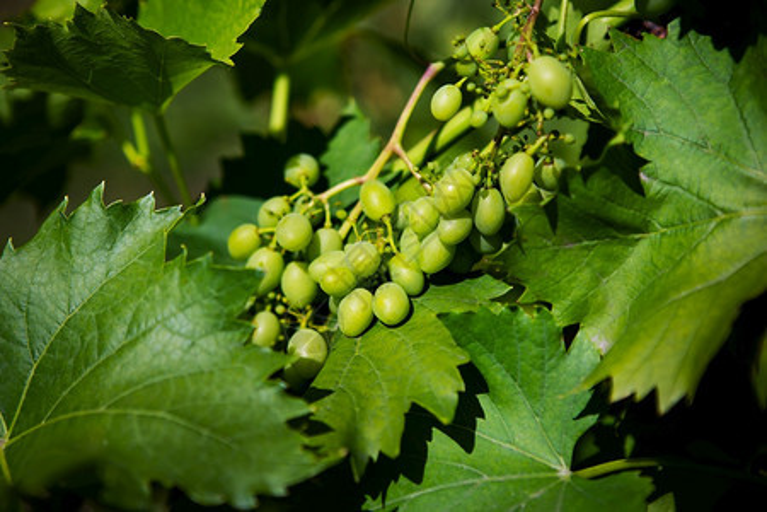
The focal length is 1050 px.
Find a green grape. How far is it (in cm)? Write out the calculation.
Position in the image: (305, 355)
Edge pixels: (295, 384), (314, 330)
Apparent span = sqrt((314 - 295)^2 + (384 - 330)^2) = 57 px
Actual span ≈ 1.6 cm
Distance = focal length * actual span / apparent span = 1050 * 1.6 / 57 = 29.5 cm
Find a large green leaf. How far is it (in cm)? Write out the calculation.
Position in the image: (394, 374)
Edge pixels: (329, 442), (490, 279)
Apparent span = sqrt((490 - 329)^2 + (442 - 279)^2) = 229 px
Actual span ≈ 6.2 cm
Distance = focal length * actual span / apparent span = 1050 * 6.2 / 229 = 28.4 cm
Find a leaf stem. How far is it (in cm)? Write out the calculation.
Position in the image: (173, 159)
Edge pixels: (157, 115), (188, 205)
Apparent span = sqrt((188 - 157)^2 + (205 - 115)^2) = 95 px
Actual span ≈ 3.7 cm
Distance = focal length * actual span / apparent span = 1050 * 3.7 / 95 = 40.9 cm
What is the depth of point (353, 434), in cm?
27.8
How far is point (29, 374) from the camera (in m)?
0.300
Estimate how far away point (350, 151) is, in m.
0.388
